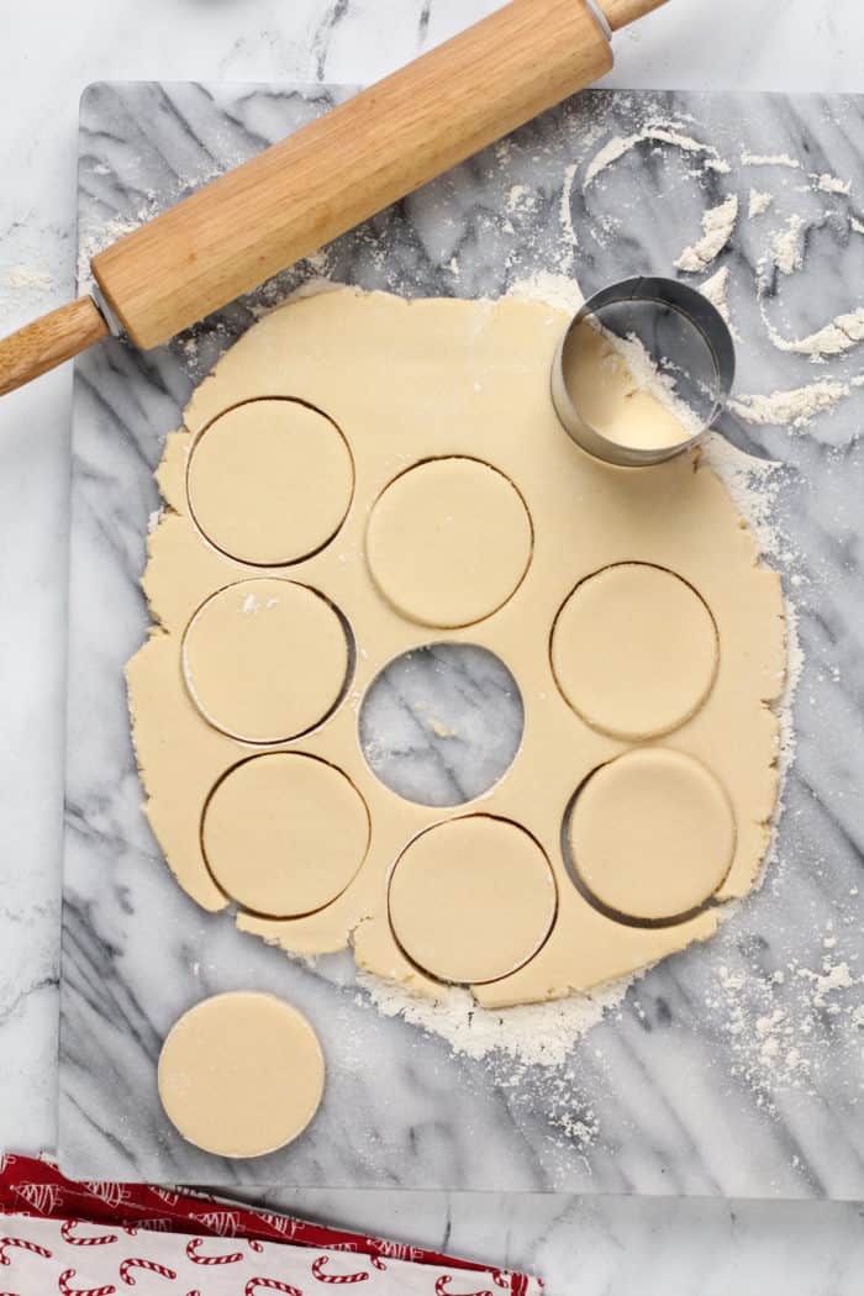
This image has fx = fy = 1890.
Estimate how far from the lens the rolled out dough near (x=512, y=611) is. Answer in m. Leave out the unit. 0.795
What's the distance between the rolled out dough near (x=512, y=611) and the round metal cookie cutter near (x=668, y=351)? Answer in m. Leave out the unit. 0.129
Between the spot at pixel (x=167, y=542) and the cut-out dough round near (x=635, y=651), how far is it? Answer in m. Leave out the unit. 0.203
what depth is the cut-out dough round near (x=635, y=651) at
Answer in m. Leave out the unit. 0.792
